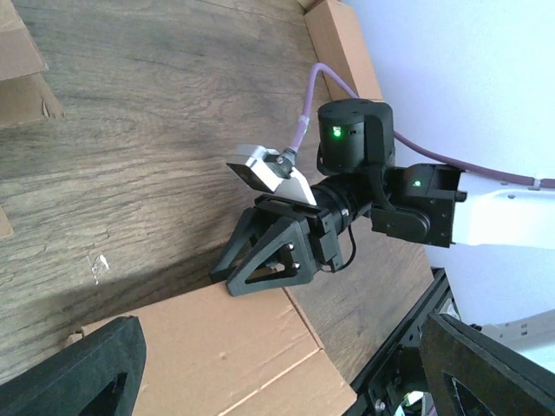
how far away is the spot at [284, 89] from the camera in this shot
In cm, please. The depth is 49.9 cm.
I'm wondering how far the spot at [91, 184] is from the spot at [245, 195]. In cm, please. It comes to 16.7 cm.
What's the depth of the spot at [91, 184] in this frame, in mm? It's roughly 280 mm from the lens.
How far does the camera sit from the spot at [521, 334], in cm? Roughly 38.2 cm from the viewpoint.
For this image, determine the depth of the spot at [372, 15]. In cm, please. Close to 73.1 cm.
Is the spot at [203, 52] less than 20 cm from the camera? No.
